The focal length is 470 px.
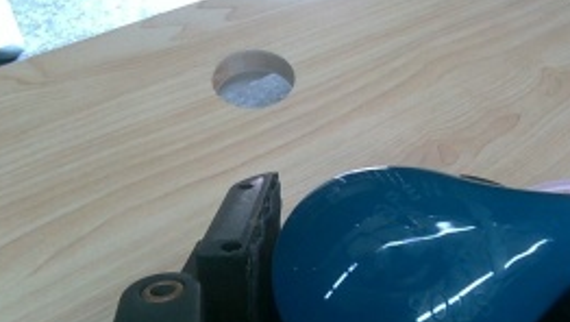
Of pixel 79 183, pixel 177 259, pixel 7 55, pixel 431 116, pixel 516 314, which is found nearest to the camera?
pixel 516 314

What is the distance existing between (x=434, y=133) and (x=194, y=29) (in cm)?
17.1

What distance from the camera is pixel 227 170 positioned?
0.26m

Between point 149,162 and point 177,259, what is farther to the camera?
point 149,162

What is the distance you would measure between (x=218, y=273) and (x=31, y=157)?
0.23 metres

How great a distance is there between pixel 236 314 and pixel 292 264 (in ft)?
0.04

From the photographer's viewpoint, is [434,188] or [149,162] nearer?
[434,188]

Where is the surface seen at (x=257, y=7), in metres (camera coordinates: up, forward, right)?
(0.106, 0.338, -0.018)

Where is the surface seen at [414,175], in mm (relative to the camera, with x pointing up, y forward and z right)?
(-3, 83, 23)

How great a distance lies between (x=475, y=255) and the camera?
7.1 cm

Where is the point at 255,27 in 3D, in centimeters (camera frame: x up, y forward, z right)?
(8.9, 32.5, -1.9)

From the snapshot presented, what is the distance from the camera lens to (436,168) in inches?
10.01

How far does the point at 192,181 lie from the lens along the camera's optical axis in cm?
25.1

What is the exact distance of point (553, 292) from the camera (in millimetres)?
71

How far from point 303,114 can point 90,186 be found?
4.78 inches

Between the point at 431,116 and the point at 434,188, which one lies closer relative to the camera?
the point at 434,188

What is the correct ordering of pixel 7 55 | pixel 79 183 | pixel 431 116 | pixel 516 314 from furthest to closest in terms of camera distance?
pixel 7 55, pixel 431 116, pixel 79 183, pixel 516 314

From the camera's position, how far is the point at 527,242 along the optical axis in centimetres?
7.2

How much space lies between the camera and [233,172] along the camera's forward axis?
0.833ft

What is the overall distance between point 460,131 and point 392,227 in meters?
0.21

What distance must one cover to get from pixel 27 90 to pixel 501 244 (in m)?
0.29

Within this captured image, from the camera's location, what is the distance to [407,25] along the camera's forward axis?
12.91 inches

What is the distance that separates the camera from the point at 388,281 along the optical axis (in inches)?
2.75
